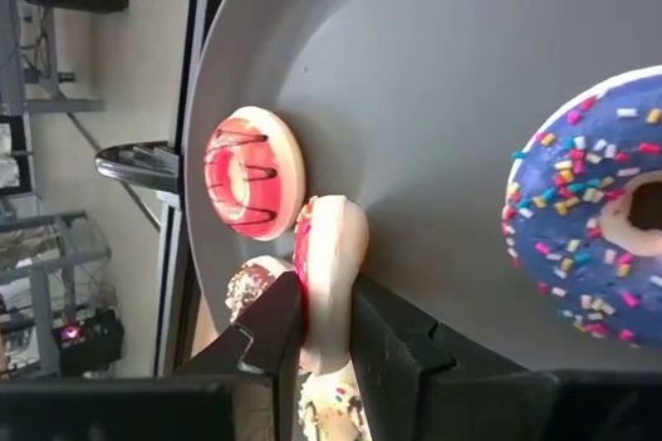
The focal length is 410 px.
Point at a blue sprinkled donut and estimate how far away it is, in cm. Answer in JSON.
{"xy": [611, 146], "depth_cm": 6.7}
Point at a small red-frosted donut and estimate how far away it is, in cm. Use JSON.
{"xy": [253, 157], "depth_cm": 14.2}
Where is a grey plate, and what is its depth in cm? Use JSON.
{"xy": [415, 86], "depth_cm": 10.7}
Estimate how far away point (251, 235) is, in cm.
15.8
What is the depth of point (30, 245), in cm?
331.3
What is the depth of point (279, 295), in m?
0.088
